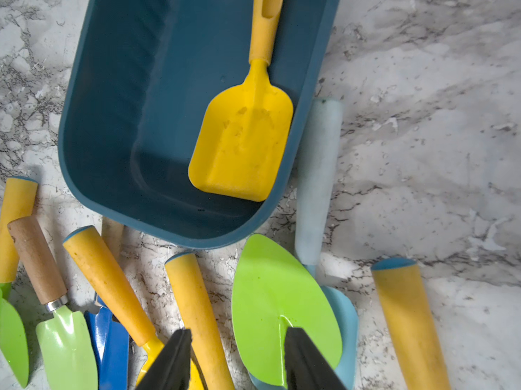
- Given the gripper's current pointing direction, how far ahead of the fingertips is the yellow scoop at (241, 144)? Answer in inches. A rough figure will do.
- 5 inches in the pointing direction.
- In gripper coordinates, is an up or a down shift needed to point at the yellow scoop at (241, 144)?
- The gripper should go up.
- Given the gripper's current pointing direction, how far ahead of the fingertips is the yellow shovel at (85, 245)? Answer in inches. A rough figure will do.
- 4 inches in the pointing direction.
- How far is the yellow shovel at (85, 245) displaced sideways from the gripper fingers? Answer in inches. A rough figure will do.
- Approximately 5 inches left.
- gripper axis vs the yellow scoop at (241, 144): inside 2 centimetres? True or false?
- False.
